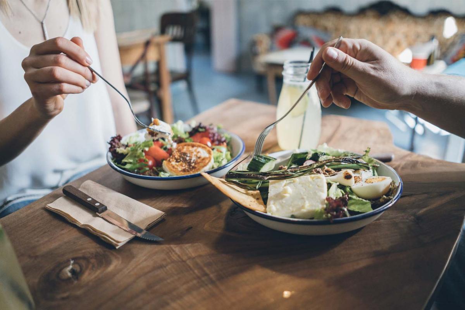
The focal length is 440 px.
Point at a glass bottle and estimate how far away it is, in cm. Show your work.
Location: (302, 113)
Endpoints: (295, 61), (300, 148)
Size in the image = sqrt((300 - 295)^2 + (148 - 61)^2) = 87 px
Real size: about 15.1 cm
Distance from the camera = focal length * real size / size in the image = 440 * 15.1 / 87 = 76.4 cm
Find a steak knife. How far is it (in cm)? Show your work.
Location: (107, 214)
Endpoints: (62, 188), (160, 240)
Size in the image = sqrt((160 - 62)^2 + (240 - 188)^2) = 111 px
Real size: about 14.8 cm
Distance from the camera = focal length * real size / size in the image = 440 * 14.8 / 111 = 58.7 cm
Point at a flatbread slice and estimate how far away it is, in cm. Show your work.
Location: (238, 193)
Endpoints: (200, 173), (266, 208)
Size in the image = sqrt((266 - 200)^2 + (208 - 173)^2) = 75 px
Real size: about 9.5 cm
Distance from the camera = focal length * real size / size in the image = 440 * 9.5 / 75 = 55.7 cm
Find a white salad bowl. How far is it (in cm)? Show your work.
Location: (326, 224)
Endpoints: (252, 219), (400, 196)
Size in the image = sqrt((400 - 252)^2 + (219 - 196)^2) = 150 px
Real size: about 17.7 cm
Distance from the camera = focal length * real size / size in the image = 440 * 17.7 / 150 = 51.9 cm
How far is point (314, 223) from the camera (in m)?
0.505
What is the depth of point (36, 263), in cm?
51.7
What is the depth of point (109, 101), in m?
0.962
